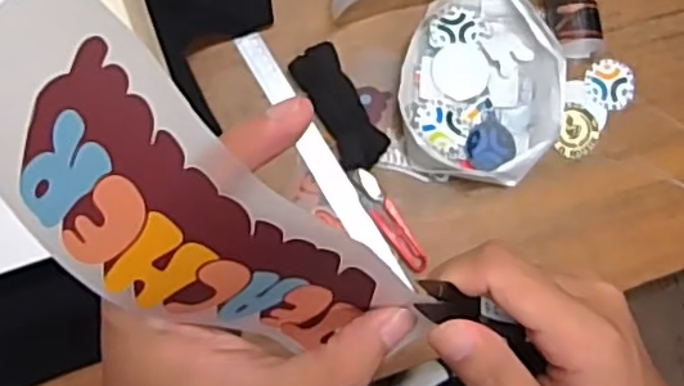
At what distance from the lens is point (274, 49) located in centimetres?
77.8

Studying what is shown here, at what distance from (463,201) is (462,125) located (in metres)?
0.079

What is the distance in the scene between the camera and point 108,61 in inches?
8.48

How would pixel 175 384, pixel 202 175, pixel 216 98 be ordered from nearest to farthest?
pixel 202 175
pixel 175 384
pixel 216 98

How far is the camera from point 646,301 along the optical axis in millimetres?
1520

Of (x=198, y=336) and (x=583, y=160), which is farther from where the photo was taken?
(x=583, y=160)

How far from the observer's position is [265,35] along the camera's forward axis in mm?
782

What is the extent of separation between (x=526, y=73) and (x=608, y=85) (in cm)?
9.8

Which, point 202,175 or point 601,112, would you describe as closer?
point 202,175

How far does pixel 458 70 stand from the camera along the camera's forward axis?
2.526 feet

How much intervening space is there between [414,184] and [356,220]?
0.233 feet

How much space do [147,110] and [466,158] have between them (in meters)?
0.573

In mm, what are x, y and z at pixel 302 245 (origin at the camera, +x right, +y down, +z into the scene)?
(-11, 15, 219)

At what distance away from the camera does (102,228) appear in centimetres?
21.5

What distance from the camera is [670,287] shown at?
154.8 centimetres

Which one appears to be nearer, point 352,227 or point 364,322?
point 364,322

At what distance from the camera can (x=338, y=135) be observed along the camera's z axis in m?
0.756

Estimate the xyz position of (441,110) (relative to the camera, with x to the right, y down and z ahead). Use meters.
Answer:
(0.102, -0.084, 0.758)

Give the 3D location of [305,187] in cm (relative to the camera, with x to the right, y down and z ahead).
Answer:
(-3.7, -0.6, 76.0)

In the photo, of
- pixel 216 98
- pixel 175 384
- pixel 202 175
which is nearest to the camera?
pixel 202 175

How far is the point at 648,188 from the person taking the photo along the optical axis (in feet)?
2.557

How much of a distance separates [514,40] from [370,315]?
1.932 feet

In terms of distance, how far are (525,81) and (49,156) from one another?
0.628 m
